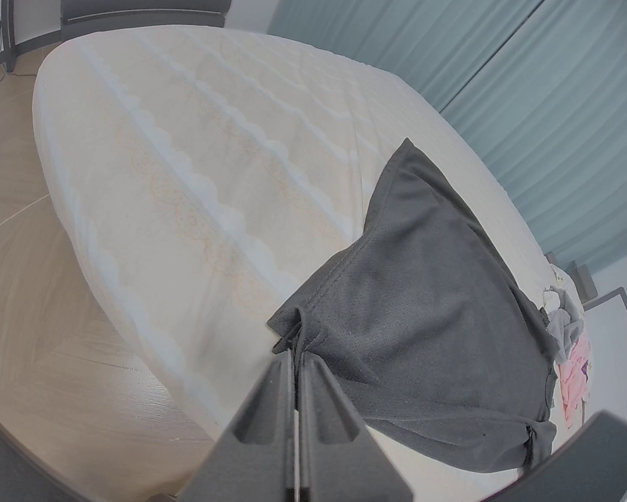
The depth at the spot at <306, 299> is 126 millimeters.
The depth at the spot at <341, 267> is 144 millimeters.
The spot at <305, 220> appears at a camera distance of 155 millimeters.
By my estimate, the spot at <109, 344> is 328 millimeters from the camera.
The spot at <414, 428> appears at a camera distance of 124 millimeters.
Of the spot at <383, 375> and the spot at <416, 212>, the one nearer the lens is the spot at <383, 375>.
